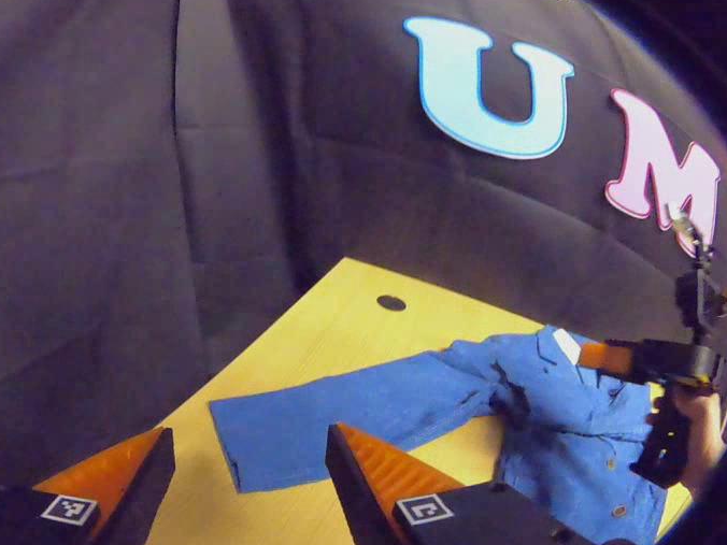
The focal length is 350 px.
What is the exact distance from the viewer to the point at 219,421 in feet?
0.922

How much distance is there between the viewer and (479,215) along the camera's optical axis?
0.629 m

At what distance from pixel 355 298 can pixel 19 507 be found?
55.7 cm

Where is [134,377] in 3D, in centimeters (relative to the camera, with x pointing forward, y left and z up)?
(52.5, 43.2, -23.1)

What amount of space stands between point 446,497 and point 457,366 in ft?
1.277

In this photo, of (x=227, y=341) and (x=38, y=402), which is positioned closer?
(x=38, y=402)

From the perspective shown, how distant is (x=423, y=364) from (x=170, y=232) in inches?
19.98

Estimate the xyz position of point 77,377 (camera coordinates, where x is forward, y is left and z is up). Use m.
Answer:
(0.401, 0.469, -0.198)

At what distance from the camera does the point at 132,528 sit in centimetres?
5.7

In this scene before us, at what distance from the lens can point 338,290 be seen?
59.4cm

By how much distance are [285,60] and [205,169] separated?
0.314m

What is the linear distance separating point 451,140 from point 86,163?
61.6 cm

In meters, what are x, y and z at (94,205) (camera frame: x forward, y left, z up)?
(0.404, 0.400, 0.136)

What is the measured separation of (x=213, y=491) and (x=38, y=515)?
22.8 centimetres

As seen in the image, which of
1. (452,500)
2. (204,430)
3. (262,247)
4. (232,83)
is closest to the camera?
(452,500)

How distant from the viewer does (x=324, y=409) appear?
13.25 inches

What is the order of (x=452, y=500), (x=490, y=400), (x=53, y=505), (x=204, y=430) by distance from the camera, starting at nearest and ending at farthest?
(x=53, y=505) → (x=452, y=500) → (x=204, y=430) → (x=490, y=400)

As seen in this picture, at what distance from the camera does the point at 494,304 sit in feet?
2.283

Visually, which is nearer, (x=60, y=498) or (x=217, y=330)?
(x=60, y=498)

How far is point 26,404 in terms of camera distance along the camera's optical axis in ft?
0.986

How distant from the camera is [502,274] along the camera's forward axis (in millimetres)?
665

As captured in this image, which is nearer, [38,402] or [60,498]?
[60,498]

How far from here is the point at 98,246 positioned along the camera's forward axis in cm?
42.4
